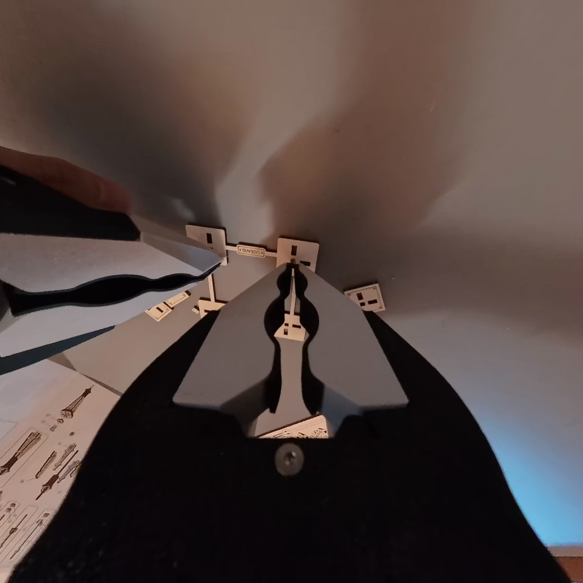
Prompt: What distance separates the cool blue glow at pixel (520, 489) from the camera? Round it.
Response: 28 centimeters.

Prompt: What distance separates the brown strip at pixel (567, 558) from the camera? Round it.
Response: 37 centimeters.

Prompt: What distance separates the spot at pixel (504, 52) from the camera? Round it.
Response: 9 centimeters.

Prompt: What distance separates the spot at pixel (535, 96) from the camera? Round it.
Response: 10 centimeters.

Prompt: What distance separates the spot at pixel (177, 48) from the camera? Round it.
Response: 11 centimeters.

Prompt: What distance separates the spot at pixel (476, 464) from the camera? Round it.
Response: 5 centimeters.

